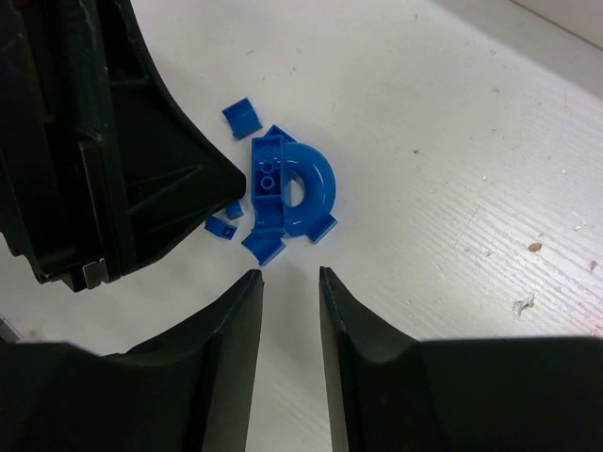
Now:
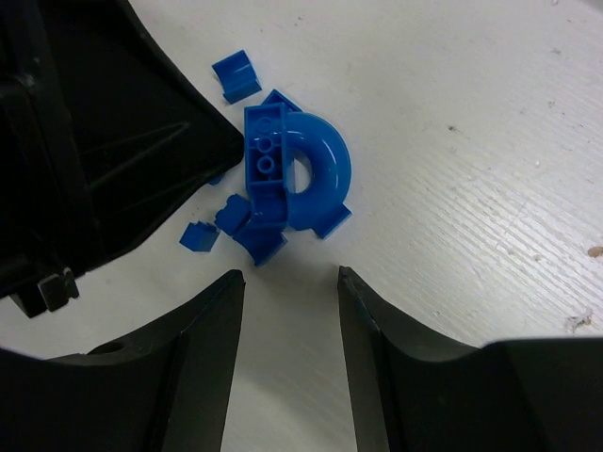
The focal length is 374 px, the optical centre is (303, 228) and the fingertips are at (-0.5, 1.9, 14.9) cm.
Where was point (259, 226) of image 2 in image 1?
[262, 233]
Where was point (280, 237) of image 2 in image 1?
[279, 242]
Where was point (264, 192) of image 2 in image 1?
[266, 205]
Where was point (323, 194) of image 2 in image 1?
[313, 207]
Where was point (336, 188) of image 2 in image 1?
[324, 202]
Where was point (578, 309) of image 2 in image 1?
[523, 294]
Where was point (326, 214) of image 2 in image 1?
[316, 222]
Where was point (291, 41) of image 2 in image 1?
[287, 87]
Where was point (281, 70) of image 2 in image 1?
[279, 109]
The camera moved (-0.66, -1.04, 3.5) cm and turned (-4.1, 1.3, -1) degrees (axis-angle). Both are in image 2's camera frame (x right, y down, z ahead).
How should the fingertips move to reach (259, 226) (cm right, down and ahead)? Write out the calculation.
Same point in image 1: (262, 233)
Lens distortion: small
With the camera's turn undone = (262, 233) rotated by (4.1, -1.3, 1) degrees = (253, 205)
Shift in y = 205 - 226 = -21 px
Pixels from centre = 205 - 228 = -23 px
Depth = (focal length * move down - pixels from centre * move ahead) / shift = (374 * (-1.04) - (-23) * 3.5) / (-21) = (-388.96 - (-80.5)) / (-21) = -308.46 / (-21) = 14.7 cm
Right of the camera = (x - centre x) * depth / focal length = (259 - 303) * 14.7 / 374 = -1.7 cm
Down from the camera = (y - centre y) * depth / focal length = (226 - 228) * 14.7 / 374 = -0.1 cm
Offset = (right, down, depth) - fingertips = (-1.7, -0.1, 14.7) - (-0.5, 1.9, 14.9) = (-1.2, -2.0, -0.2) cm
Is that point where the fingertips would close? maybe
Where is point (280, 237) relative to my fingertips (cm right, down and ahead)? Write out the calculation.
Same point in image 1: (279, 242)
Lens distortion: small
With the camera's turn undone = (279, 242) rotated by (4.1, -1.3, 1) degrees = (270, 215)
Shift in y = 215 - 237 = -22 px
Pixels from centre = 215 - 228 = -13 px
Depth = (focal length * move down - pixels from centre * move ahead) / shift = (374 * (-1.04) - (-13) * 3.5) / (-22) = (-388.96 - (-45.5)) / (-22) = -343.46 / (-22) = 15.6 cm
Right of the camera = (x - centre x) * depth / focal length = (280 - 303) * 15.6 / 374 = -1.0 cm
Down from the camera = (y - centre y) * depth / focal length = (237 - 228) * 15.6 / 374 = 0.4 cm
Offset = (right, down, depth) - fingertips = (-1.0, 0.4, 15.6) - (-0.5, 1.9, 14.9) = (-0.5, -1.5, 0.7) cm
Is that point where the fingertips would close? no
